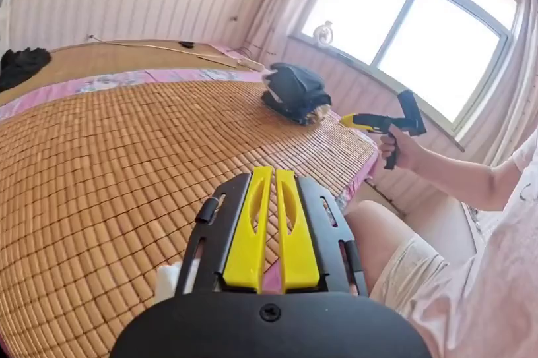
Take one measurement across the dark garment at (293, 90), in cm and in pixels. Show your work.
Actual size: about 30.3 cm
Endpoints: (266, 75), (320, 106)
Apparent size = sqrt((320 - 266)^2 + (106 - 75)^2) = 62 px
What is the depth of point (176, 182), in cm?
40.5
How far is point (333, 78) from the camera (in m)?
1.829
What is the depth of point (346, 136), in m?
1.076
